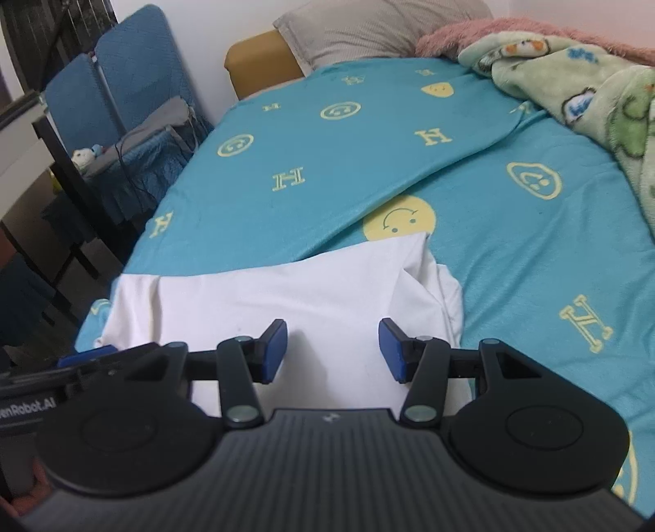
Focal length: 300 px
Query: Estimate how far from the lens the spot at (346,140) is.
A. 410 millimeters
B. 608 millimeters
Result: A
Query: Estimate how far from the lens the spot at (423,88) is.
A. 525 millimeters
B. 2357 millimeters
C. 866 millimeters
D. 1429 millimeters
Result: A
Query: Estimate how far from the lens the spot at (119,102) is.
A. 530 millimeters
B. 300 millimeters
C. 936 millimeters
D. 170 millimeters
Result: C
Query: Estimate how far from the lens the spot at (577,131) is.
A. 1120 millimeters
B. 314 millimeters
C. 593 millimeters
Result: B
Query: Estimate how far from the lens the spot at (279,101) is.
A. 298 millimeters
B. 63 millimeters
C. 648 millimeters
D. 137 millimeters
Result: C
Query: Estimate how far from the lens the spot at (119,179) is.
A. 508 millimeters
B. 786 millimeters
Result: B
